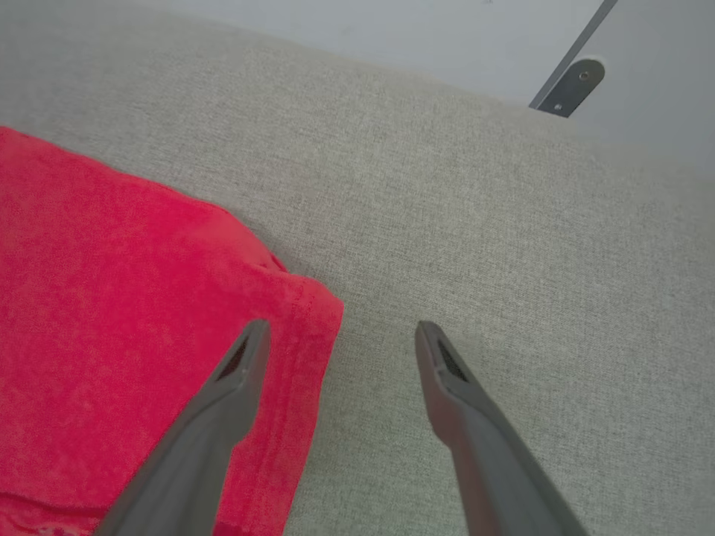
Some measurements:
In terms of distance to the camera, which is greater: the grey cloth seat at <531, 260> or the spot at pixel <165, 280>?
The grey cloth seat at <531, 260>.
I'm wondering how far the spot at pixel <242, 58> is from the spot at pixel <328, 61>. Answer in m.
0.058 m.
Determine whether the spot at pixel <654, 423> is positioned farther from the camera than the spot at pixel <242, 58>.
No.
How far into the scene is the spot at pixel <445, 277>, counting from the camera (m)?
0.197 m.
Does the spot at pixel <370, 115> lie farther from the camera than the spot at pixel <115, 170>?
Yes.
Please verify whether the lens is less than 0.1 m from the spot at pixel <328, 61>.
No.
